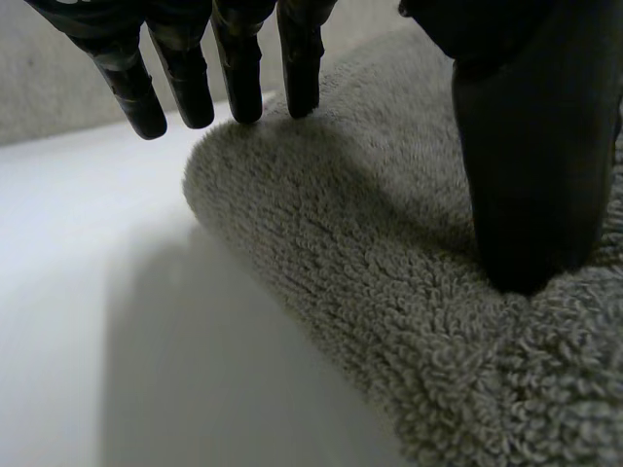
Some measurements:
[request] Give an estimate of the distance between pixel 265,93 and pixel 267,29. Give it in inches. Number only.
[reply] 4.0
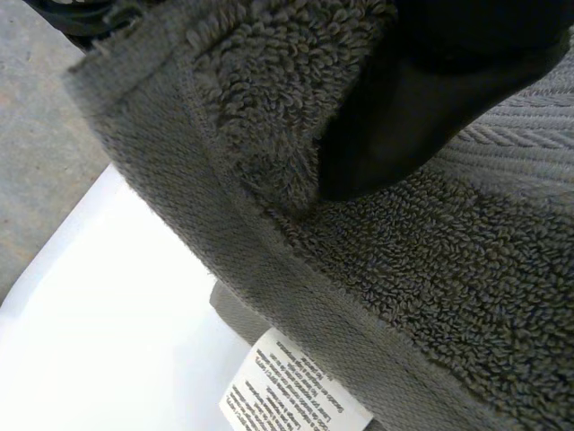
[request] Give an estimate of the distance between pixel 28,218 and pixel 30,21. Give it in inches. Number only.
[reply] 10.0
